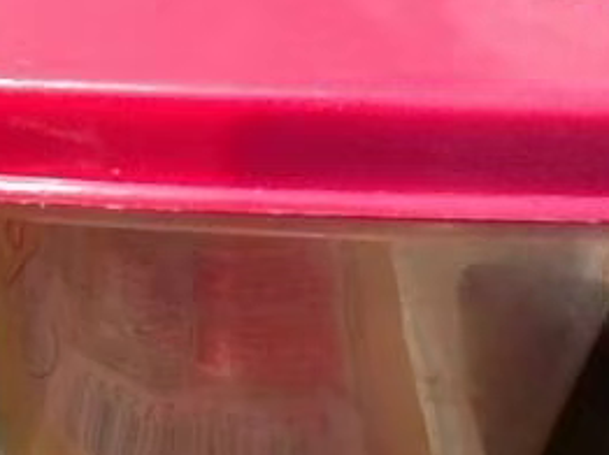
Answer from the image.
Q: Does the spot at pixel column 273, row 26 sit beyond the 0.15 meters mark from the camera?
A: Nope.
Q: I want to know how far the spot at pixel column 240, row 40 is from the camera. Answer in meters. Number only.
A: 0.061
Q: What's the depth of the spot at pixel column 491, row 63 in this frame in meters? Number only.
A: 0.062
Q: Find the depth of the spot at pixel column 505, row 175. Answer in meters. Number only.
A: 0.059
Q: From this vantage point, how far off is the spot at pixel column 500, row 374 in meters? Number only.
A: 0.073
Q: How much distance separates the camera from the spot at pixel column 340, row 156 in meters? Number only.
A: 0.057
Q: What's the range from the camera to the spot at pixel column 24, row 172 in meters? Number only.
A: 0.057
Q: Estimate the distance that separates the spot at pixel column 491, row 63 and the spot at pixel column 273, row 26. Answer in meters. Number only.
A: 0.014
